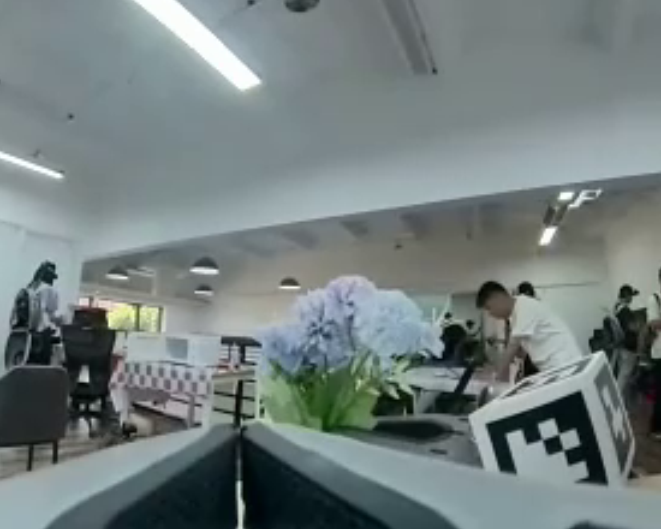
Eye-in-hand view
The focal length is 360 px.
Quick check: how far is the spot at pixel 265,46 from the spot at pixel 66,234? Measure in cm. Looks like 430.4 centimeters.
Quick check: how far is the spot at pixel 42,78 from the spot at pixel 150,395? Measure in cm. Looks like 371.2 centimeters.
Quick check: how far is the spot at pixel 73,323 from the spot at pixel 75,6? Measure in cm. Looks like 300.6 centimeters.
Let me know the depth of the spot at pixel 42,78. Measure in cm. About 295.1 centimeters from the camera.
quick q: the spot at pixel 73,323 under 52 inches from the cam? no
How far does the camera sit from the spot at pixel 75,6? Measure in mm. Somewhere near 2217 millimeters.
